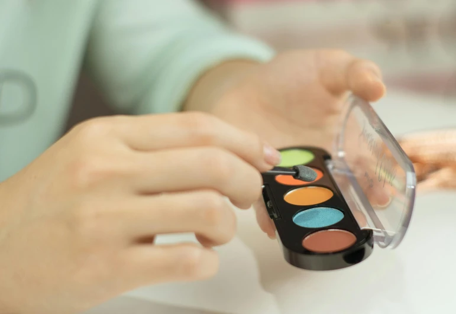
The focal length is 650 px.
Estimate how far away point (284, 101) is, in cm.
36.6
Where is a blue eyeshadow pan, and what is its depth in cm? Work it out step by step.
Pixel: (318, 217)
Edge pixels: (293, 220), (343, 214)
Span in the image = √((343 - 293)² + (220 - 214)²) = 50 px
Actual span ≈ 2.1 cm
Distance = focal length · actual span / span in the image = 650 · 2.1 / 50 = 27.3 cm
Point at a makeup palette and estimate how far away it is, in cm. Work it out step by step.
Pixel: (343, 195)
Edge pixels: (291, 264), (390, 133)
Span in the image = √((390 - 291)² + (264 - 133)²) = 164 px
Actual span ≈ 7.0 cm
Distance = focal length · actual span / span in the image = 650 · 7.0 / 164 = 27.7 cm
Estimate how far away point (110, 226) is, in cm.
23.0
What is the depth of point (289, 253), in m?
0.25
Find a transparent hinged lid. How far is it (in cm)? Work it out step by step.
Pixel: (374, 174)
Edge pixels: (350, 96), (395, 246)
Span in the image = √((395 - 350)² + (246 - 96)²) = 157 px
Actual span ≈ 6.9 cm
Distance = focal length · actual span / span in the image = 650 · 6.9 / 157 = 28.6 cm
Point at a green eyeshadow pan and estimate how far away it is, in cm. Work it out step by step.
Pixel: (296, 157)
Edge pixels: (282, 159), (314, 155)
Span in the image = √((314 - 282)² + (159 - 155)²) = 32 px
Actual span ≈ 1.6 cm
Distance = focal length · actual span / span in the image = 650 · 1.6 / 32 = 32.5 cm
